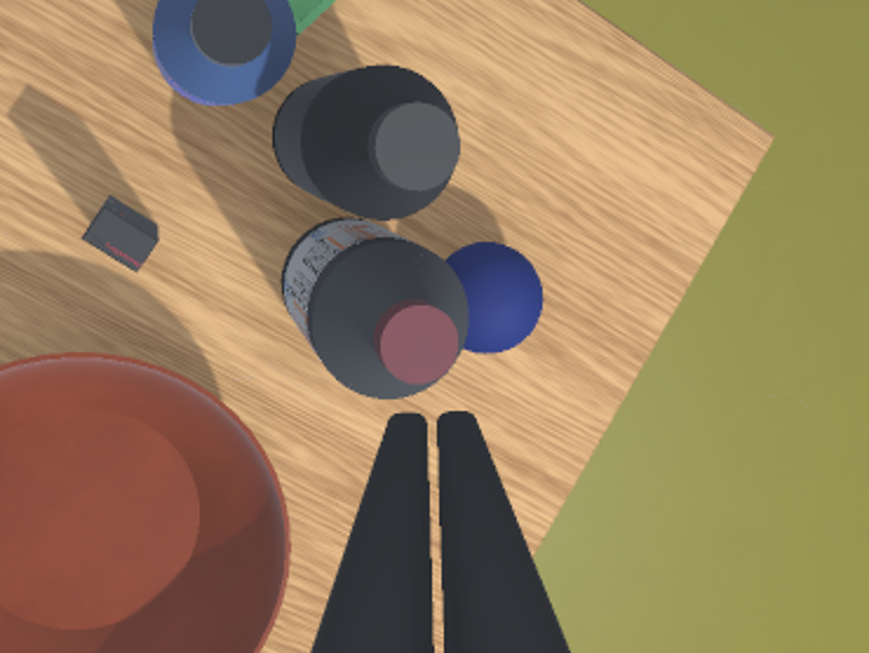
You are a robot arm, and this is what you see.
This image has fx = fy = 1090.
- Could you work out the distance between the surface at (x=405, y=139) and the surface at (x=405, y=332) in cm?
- 8 centimetres
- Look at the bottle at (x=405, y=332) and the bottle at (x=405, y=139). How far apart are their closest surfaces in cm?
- 1 centimetre
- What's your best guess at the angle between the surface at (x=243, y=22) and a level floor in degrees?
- 0 deg
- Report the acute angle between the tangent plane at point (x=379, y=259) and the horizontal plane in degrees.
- 58 deg
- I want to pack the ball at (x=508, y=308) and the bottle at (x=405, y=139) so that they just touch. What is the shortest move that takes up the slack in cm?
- 5 centimetres
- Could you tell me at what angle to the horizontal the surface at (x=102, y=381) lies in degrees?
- 51 deg
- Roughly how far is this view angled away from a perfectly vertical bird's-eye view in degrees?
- 18 deg
